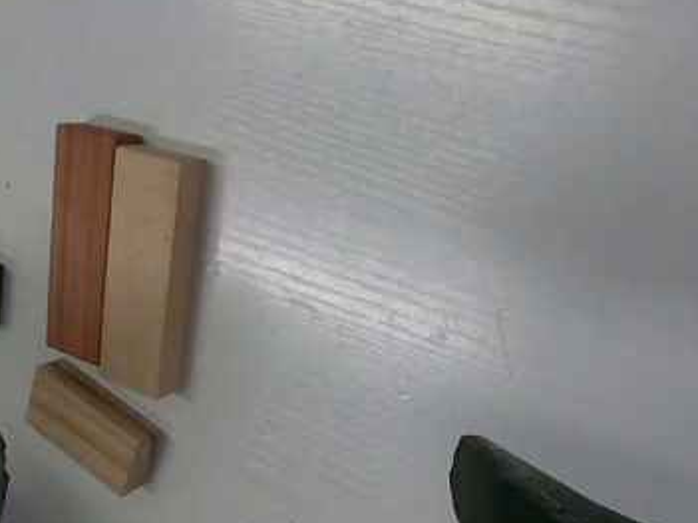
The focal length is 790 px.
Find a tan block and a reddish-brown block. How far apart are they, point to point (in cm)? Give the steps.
Tan block: at (154, 267), depth ≈ 27.9 cm
Reddish-brown block: at (82, 237), depth ≈ 29.4 cm
Offset in the image plane ≈ 3.2 cm
Depth offset = 29.4 - 27.9 = 1.5 cm
Total distance = sqrt(offset in the image plane^2 + depth offset^2) = sqrt(3.2^2 + 1.5^2) = 3.5 cm
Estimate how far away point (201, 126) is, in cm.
27.2
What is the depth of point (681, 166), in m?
0.197
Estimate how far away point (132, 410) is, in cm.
32.1
